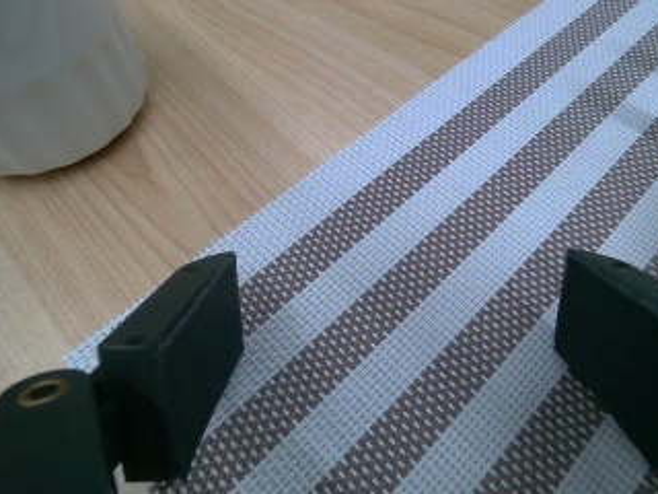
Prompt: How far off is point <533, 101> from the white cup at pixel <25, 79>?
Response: 13.9 cm

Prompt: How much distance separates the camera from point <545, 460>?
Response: Approximately 8.8 cm.

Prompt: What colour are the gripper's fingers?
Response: Black

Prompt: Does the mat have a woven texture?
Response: Yes, it looks woven.

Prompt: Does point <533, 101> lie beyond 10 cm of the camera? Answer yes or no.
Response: yes

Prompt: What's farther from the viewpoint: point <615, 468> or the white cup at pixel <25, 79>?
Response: It would be the white cup at pixel <25, 79>.

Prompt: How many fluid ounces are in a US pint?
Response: 16 fluid ounces

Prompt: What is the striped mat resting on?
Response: The striped mat is lying on a table with a wood-grain surface.

